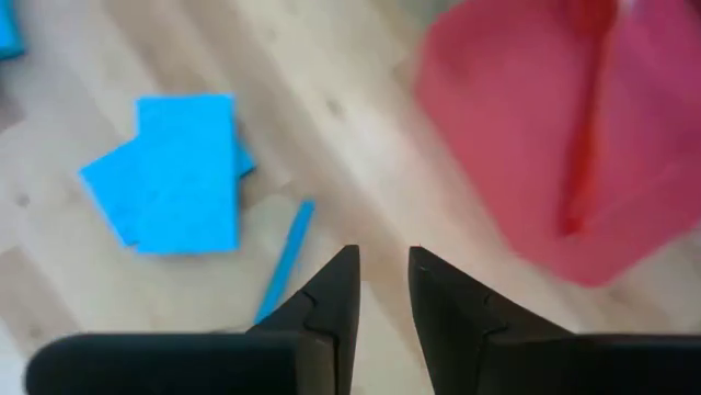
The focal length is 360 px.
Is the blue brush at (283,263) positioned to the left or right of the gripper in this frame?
left

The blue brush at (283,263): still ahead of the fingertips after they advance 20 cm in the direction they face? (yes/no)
no

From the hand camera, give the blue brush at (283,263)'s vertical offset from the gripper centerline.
down 8.5 cm

